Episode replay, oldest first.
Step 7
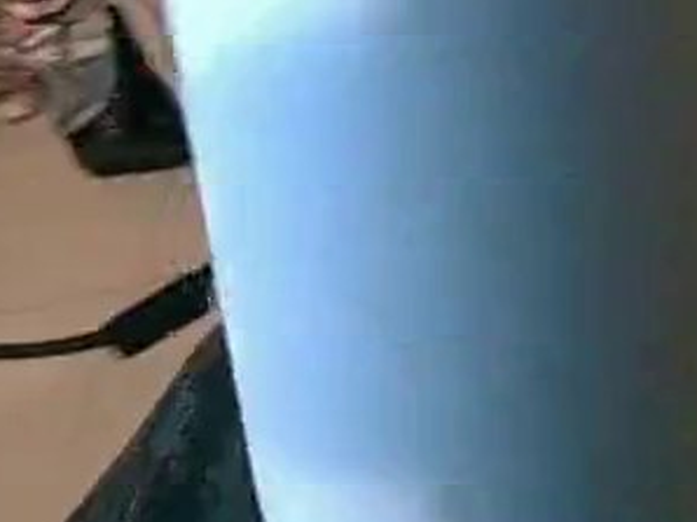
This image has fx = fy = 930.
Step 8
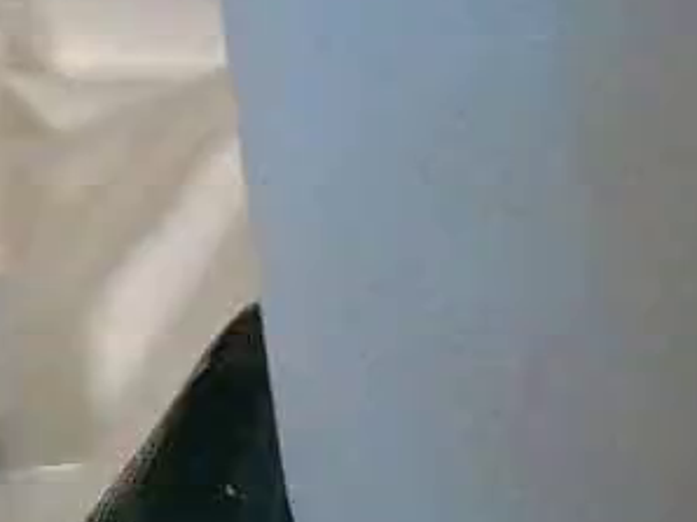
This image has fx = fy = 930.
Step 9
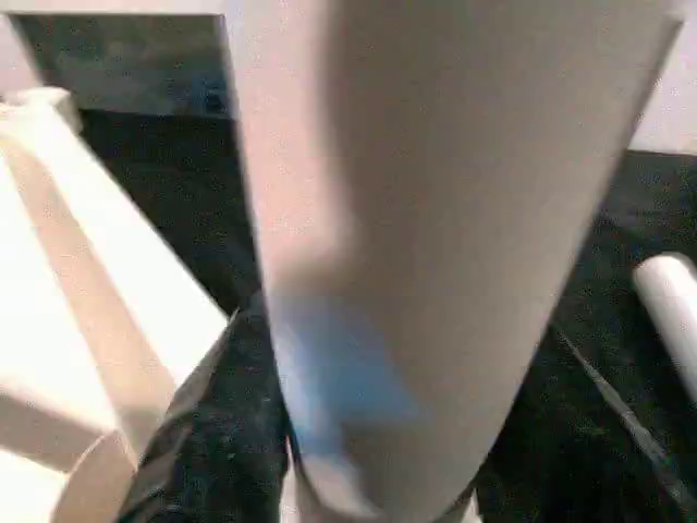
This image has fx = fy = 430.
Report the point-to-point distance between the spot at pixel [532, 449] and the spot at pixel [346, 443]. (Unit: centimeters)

roughly 3 cm

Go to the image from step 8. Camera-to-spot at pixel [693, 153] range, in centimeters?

roughly 5 cm

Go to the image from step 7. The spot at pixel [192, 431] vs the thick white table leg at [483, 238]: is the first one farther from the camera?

yes

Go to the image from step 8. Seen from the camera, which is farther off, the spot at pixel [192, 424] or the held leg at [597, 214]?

the spot at pixel [192, 424]

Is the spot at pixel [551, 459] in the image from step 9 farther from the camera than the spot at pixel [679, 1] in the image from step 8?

yes

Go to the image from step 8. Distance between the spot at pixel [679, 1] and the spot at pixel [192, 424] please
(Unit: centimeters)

roughly 5 cm

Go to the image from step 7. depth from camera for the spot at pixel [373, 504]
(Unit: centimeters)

roughly 6 cm

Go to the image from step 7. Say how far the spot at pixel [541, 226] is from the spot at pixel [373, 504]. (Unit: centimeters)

roughly 2 cm

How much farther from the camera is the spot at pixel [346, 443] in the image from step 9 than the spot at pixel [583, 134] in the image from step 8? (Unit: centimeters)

2 cm

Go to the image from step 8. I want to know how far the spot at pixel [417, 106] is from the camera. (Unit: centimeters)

roughly 5 cm

